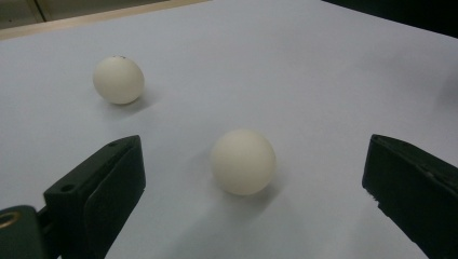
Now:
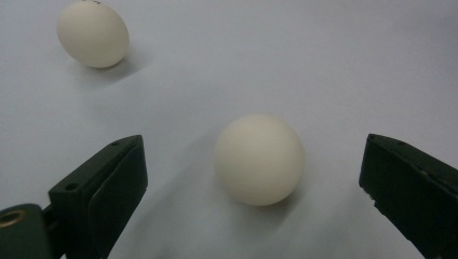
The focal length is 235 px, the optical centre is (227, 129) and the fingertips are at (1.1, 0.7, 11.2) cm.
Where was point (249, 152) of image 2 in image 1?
[233, 153]
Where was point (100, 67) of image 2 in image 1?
[121, 103]
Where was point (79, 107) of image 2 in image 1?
[104, 133]
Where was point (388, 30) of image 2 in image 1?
[348, 69]
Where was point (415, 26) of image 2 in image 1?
[369, 65]
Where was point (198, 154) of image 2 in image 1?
[196, 165]
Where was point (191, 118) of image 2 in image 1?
[191, 139]
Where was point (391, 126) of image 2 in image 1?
[350, 141]
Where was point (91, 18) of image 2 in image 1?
[116, 67]
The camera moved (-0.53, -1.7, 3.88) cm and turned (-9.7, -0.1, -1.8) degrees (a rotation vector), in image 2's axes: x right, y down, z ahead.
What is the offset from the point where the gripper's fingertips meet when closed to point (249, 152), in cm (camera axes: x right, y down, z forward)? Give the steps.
Same point in image 1: (233, 153)
Lens distortion: small
Without the rotation = (233, 153) rotated by (9.7, 0.1, 1.8) degrees = (233, 113)
Parallax in y = 113 - 152 = -39 px
Pixels from centre = 113 - 129 = -16 px
Depth = (focal length * move down - pixels from centre * move ahead) / parallax = (235 * (-1.7) - (-16) * 3.88) / (-39) = (-399.5 - (-62.08)) / (-39) = -337.42 / (-39) = 8.7 cm
Right of the camera = (x - centre x) * depth / focal length = (249 - 227) * 8.7 / 235 = 0.8 cm
Down from the camera = (y - centre y) * depth / focal length = (152 - 129) * 8.7 / 235 = 0.9 cm
Offset = (right, down, depth) - fingertips = (0.8, 0.9, 8.7) - (1.1, 0.7, 11.2) = (-0.3, 0.2, -2.5) cm
Would the fingertips close on that exact spot? maybe
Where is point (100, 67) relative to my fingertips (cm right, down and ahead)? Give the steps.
Same point in image 1: (121, 103)
Lens distortion: small
Without the rotation = (121, 103) rotated by (9.7, 0.1, 1.8) degrees = (119, 58)
Parallax in x = 119 - 100 = 19 px
Pixels from centre = 119 - 227 = -108 px
Depth = (focal length * move right - pixels from centre * move ahead) / parallax = (235 * (-0.53) - (-108) * 3.88) / 19 = (-124.55 - (-419.04)) / 19 = 294.49 / 19 = 15.5 cm
Right of the camera = (x - centre x) * depth / focal length = (100 - 227) * 15.5 / 235 = -8.4 cm
Down from the camera = (y - centre y) * depth / focal length = (67 - 129) * 15.5 / 235 = -4.1 cm
Offset = (right, down, depth) - fingertips = (-8.4, -4.1, 15.5) - (1.1, 0.7, 11.2) = (-9.5, -4.8, 4.3) cm
Would the fingertips close on that exact spot? no
